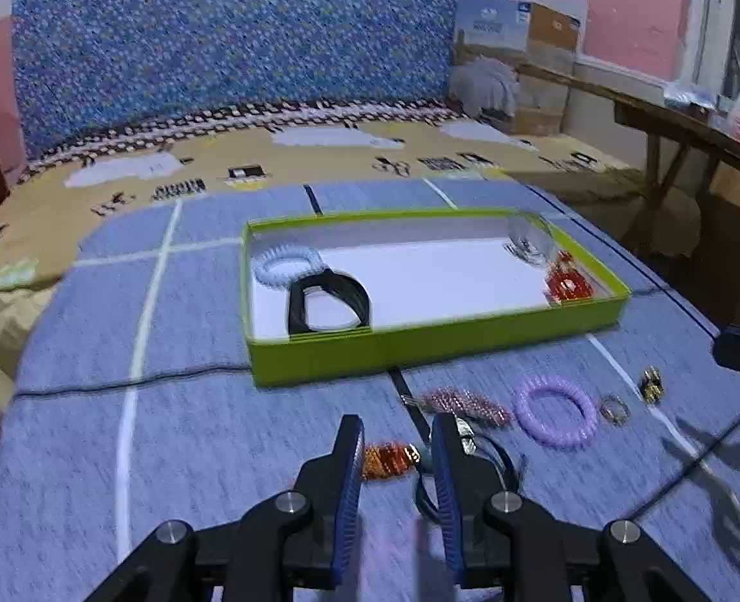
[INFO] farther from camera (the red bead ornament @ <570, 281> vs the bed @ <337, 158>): the bed
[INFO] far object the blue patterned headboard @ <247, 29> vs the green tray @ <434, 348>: the blue patterned headboard
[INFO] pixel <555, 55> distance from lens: 1115mm
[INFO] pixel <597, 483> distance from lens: 166mm
